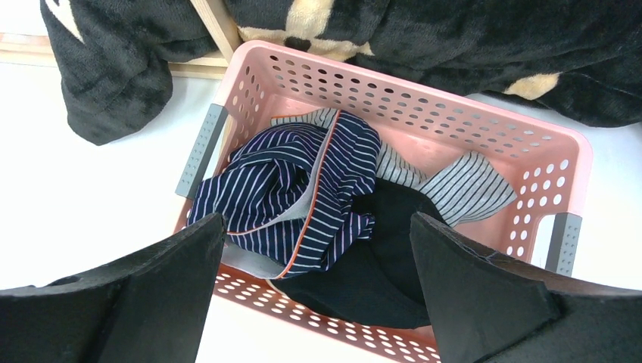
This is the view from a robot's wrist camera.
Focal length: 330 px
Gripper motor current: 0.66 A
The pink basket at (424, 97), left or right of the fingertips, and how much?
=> About 8.7 centimeters to the right.
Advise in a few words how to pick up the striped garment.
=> Pinch a raised fold and lift gently.
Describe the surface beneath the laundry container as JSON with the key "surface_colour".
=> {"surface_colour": "white"}
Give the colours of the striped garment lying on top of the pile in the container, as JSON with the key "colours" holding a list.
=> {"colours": ["navy blue", "white"]}
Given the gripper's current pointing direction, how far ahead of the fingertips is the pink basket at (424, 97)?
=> Approximately 14.0 centimeters.
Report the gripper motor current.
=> The gripper motor current is 0.66 A.
